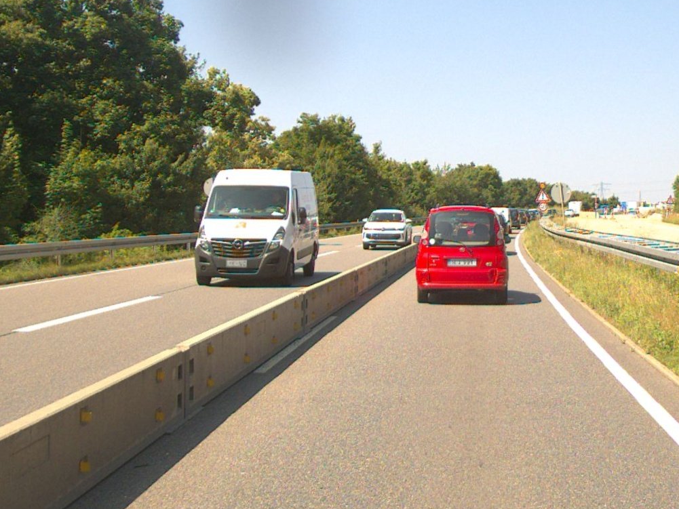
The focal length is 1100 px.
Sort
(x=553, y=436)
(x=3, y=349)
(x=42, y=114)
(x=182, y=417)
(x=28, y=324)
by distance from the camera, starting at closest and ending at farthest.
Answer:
(x=553, y=436), (x=182, y=417), (x=3, y=349), (x=28, y=324), (x=42, y=114)

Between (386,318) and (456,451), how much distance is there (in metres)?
9.31

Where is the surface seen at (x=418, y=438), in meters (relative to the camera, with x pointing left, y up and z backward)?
(-0.55, -1.20, -7.56)

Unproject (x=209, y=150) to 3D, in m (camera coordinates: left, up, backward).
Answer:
(6.50, 5.03, -56.01)

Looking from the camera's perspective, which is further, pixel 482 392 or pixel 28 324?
pixel 28 324

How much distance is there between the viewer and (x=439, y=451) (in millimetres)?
7180

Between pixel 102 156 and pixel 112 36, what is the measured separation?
5146mm

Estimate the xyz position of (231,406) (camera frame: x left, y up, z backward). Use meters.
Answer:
(0.85, -1.15, -8.90)

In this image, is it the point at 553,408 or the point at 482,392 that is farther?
the point at 482,392

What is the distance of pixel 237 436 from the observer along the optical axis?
773cm

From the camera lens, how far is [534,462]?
681cm

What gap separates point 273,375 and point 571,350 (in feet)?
12.2

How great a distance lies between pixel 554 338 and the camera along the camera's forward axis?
44.4 feet

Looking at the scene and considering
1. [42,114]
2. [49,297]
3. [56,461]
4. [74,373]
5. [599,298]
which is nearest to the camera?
[56,461]

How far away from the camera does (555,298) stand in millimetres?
19740

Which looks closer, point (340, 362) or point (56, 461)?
point (56, 461)

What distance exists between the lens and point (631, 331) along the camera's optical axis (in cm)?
1353

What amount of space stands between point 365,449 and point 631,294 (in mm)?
9575

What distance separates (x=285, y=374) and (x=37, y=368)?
2.50 m

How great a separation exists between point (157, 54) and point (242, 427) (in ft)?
144

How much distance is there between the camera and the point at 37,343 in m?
13.2

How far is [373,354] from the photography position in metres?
12.1

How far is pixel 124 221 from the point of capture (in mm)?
47894
